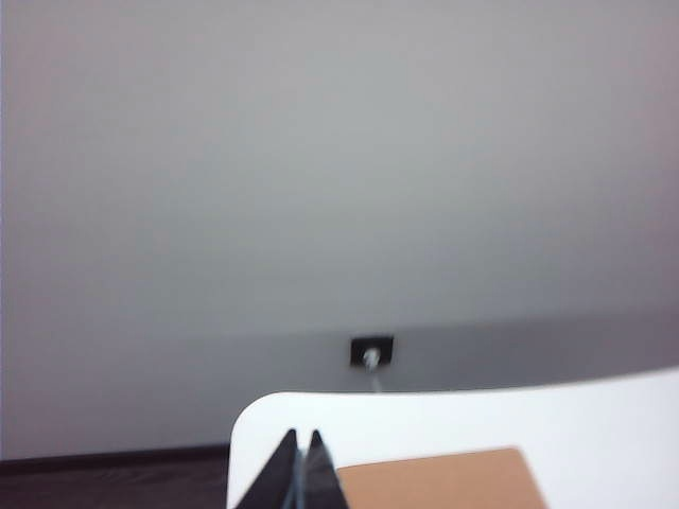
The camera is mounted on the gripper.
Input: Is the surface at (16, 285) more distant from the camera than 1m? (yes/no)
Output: no
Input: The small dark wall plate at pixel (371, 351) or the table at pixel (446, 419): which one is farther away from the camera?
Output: the small dark wall plate
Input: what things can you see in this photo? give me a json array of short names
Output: ["white table", "flat brown object", "black wall outlet", "white plug with cord", "grey wall", "dark gripper tips"]
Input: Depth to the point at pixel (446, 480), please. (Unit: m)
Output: 0.447m
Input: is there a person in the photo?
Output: no, nobody in view
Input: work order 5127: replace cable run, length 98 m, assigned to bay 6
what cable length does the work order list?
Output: 98 m
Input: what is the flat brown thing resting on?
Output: the flat brown thing is resting on the white table.
